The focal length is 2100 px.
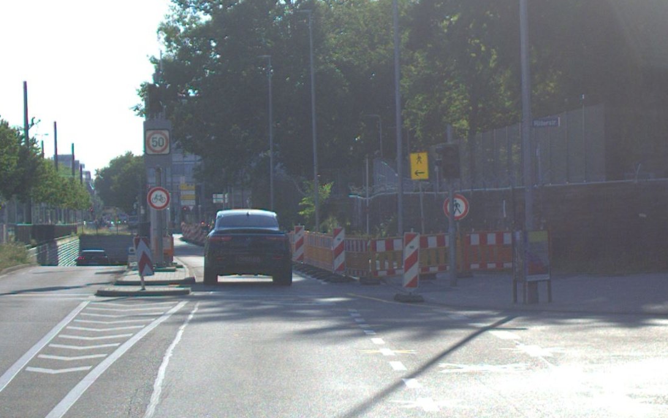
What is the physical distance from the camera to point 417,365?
70.3 feet

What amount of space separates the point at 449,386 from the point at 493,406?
181 cm

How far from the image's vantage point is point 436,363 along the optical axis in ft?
71.1

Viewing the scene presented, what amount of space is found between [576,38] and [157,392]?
193 feet

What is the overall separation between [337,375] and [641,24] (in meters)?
49.6

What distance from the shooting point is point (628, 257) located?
49.1 m

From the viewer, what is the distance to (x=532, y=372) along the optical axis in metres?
20.7

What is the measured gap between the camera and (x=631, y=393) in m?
18.5

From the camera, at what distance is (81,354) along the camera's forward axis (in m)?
23.5

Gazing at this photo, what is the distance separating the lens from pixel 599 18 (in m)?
69.0

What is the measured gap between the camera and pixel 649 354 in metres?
23.0

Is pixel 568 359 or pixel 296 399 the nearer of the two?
pixel 296 399

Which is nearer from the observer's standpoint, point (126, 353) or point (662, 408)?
point (662, 408)

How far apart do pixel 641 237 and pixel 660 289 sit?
388 inches

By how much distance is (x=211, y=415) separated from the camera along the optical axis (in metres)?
16.5

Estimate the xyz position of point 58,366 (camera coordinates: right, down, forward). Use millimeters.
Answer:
(-2792, 1582, 21231)

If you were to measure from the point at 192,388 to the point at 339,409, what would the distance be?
7.45 ft

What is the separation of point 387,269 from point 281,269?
9.87 ft

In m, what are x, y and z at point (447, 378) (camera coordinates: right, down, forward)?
(1.08, 1.60, 19.97)

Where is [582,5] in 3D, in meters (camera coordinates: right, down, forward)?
(8.14, -6.59, 69.01)

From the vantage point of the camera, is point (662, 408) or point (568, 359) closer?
point (662, 408)
